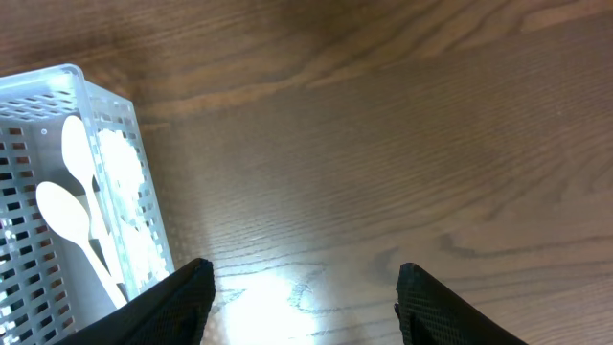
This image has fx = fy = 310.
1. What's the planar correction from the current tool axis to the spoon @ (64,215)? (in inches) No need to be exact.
Left: 9in and down: 3in.
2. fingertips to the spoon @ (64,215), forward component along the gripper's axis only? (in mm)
173mm.
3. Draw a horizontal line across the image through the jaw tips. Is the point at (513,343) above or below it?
Below.
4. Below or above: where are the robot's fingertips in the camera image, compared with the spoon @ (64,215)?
Below.
